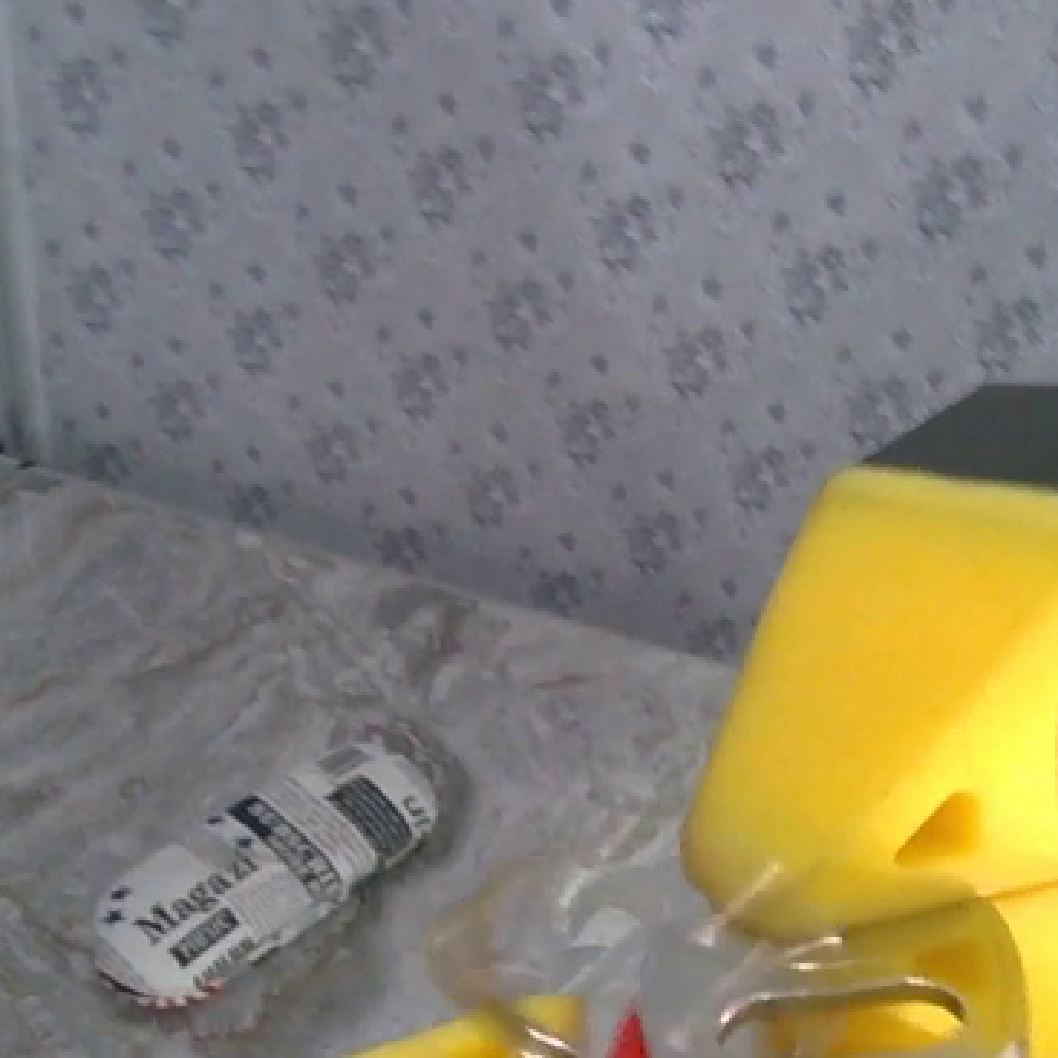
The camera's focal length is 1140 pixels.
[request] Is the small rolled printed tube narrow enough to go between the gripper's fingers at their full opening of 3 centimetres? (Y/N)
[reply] N
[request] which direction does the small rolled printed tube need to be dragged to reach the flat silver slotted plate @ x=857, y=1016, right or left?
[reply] right
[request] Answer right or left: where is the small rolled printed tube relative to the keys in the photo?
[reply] left
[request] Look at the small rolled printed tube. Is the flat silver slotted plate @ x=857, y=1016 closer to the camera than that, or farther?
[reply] closer
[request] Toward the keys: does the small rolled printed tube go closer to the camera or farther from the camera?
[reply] closer
